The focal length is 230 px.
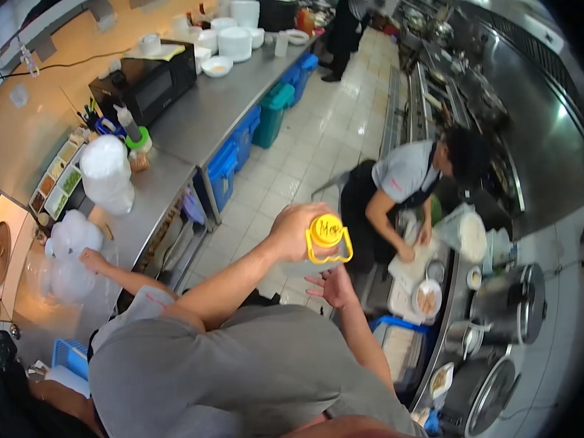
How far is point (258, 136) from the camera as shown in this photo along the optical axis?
1756 millimetres

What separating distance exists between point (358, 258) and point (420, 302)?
557 millimetres

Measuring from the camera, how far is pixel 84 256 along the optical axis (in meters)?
0.46

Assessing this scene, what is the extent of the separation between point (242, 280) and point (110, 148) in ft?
1.69

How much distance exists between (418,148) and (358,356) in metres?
0.81

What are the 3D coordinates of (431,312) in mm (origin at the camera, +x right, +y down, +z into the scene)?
(755, 494, 951)

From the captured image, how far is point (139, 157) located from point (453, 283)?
1568mm

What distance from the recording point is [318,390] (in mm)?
181

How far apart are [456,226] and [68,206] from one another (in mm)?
1945

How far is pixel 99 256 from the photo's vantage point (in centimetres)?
46.5

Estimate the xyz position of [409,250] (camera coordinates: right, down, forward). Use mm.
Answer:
(588, 157, 1005)

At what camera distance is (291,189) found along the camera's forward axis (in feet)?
6.36

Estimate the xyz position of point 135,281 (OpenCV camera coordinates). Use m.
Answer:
(-0.426, 0.176, 0.492)

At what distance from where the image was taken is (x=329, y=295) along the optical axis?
0.61 metres

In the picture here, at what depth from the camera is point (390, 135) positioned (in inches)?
102.56

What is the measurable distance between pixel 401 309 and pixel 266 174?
148.5cm

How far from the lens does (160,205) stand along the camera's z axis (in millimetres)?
708

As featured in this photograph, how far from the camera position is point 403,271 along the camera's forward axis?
1.08m
